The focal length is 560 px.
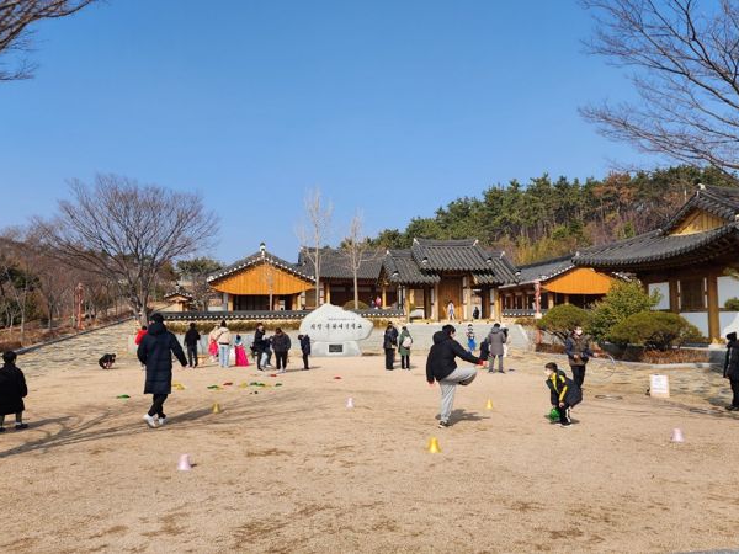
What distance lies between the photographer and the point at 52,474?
631 cm

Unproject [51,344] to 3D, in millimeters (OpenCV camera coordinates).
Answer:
(-19367, 4086, 34238)

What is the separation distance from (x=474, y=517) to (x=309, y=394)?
325 inches

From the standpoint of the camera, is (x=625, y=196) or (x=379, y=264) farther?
(x=625, y=196)

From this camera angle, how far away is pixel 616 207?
70.1m

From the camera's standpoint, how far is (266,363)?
19.5 meters

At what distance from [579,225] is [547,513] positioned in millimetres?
62840

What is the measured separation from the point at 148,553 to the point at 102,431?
17.1 ft

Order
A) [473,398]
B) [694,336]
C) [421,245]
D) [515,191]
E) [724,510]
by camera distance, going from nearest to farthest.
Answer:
[724,510] → [473,398] → [694,336] → [421,245] → [515,191]

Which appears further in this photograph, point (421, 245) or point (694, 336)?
point (421, 245)

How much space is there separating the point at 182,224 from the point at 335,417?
70.7 feet

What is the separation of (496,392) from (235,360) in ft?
37.1

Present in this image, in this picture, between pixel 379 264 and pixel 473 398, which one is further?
pixel 379 264

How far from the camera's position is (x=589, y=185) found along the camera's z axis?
73119mm

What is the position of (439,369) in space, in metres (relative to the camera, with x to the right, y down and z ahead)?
(1.09, 1.46, 8.77)

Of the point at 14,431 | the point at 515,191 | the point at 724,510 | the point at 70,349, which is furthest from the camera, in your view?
the point at 515,191

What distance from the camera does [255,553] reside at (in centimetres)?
413

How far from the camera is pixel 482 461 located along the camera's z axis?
6.83 metres

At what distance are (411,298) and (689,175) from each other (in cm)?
3431

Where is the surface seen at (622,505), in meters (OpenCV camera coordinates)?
(2.35, 2.12, 5.17)

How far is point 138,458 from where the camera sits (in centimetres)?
696

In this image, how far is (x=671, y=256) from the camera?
2163 centimetres

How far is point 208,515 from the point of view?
495cm
